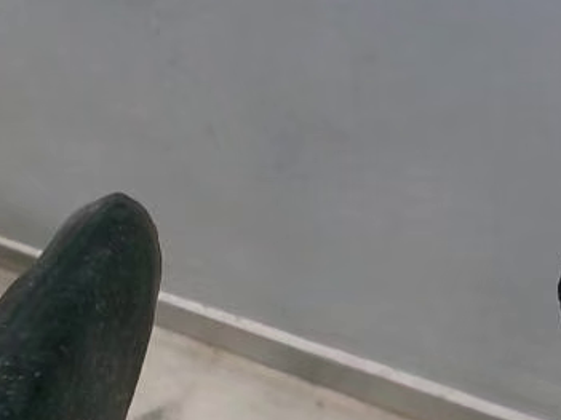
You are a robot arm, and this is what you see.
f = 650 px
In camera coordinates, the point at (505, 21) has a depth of 53 centimetres.
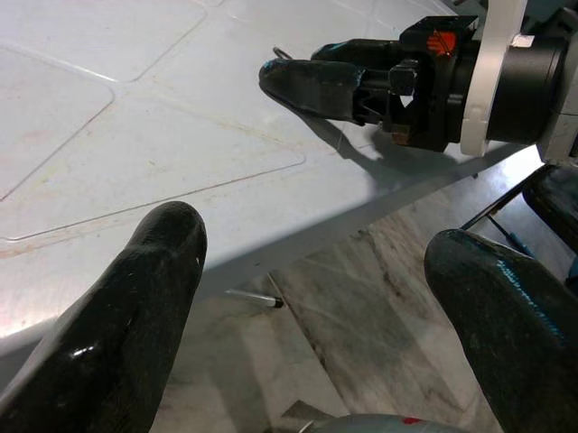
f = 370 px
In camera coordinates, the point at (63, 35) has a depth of 17 centimetres.
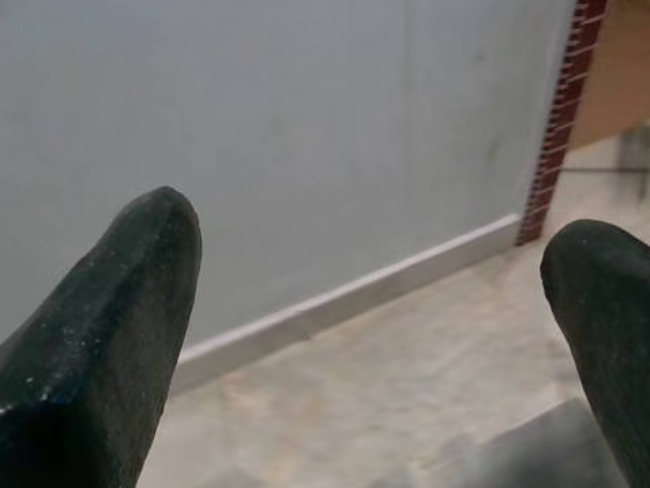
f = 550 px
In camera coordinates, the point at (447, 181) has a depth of 94 centimetres.
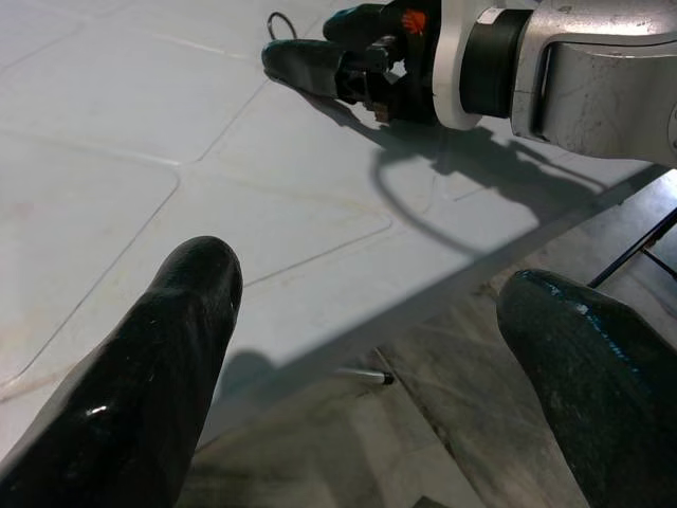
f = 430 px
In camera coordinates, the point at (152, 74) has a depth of 22 centimetres.
